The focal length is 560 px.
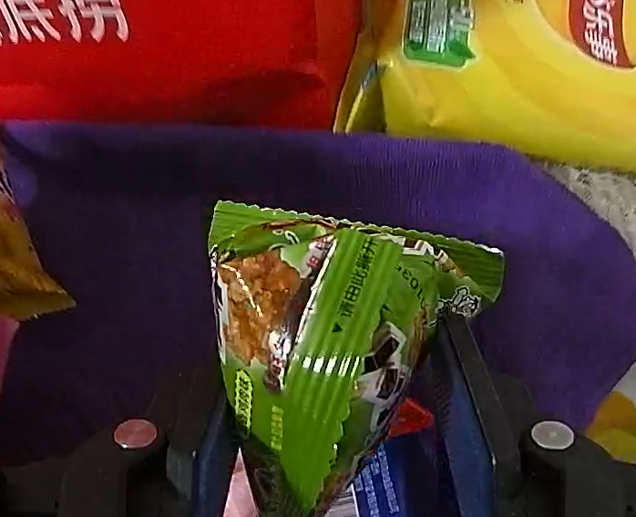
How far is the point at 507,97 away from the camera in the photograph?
0.195 meters

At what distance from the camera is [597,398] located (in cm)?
16.3

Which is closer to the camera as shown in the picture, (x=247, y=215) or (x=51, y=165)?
(x=247, y=215)

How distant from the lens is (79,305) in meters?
0.209

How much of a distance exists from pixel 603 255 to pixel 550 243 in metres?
0.020

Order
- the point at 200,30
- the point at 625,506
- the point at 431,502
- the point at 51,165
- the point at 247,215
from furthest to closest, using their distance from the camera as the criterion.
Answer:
the point at 51,165
the point at 200,30
the point at 431,502
the point at 247,215
the point at 625,506

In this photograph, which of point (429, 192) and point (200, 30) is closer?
point (200, 30)

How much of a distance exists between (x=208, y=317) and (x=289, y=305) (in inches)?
4.69

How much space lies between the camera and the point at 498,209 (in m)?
0.179

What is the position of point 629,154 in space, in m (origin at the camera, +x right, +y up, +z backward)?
(0.125, 0.039, -0.197)

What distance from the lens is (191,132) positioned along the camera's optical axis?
203mm

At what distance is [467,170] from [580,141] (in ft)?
0.179

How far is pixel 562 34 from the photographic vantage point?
199 mm

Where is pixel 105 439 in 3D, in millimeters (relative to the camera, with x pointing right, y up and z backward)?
(-32, -28, -77)

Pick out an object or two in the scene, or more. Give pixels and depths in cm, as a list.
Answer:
- yellow chip bag (552, 59): 19.7 cm

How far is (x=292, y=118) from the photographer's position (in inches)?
8.00

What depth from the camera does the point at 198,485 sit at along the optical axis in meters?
0.075

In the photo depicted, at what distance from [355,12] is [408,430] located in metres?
0.172
